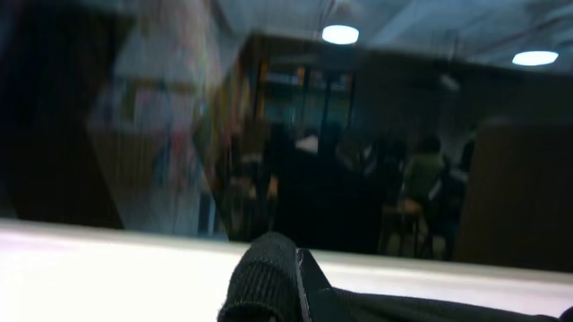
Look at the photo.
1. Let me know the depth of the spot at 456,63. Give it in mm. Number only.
575
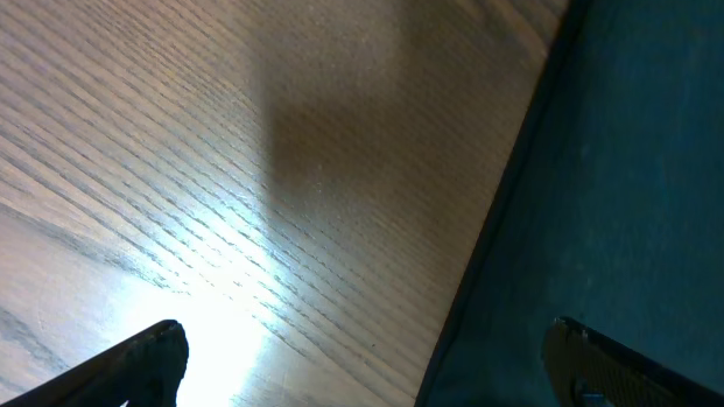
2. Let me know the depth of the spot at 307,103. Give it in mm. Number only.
171
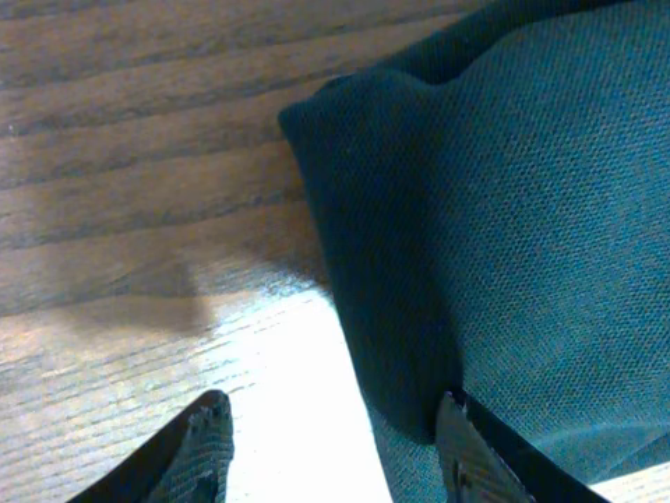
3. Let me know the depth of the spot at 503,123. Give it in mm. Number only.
89
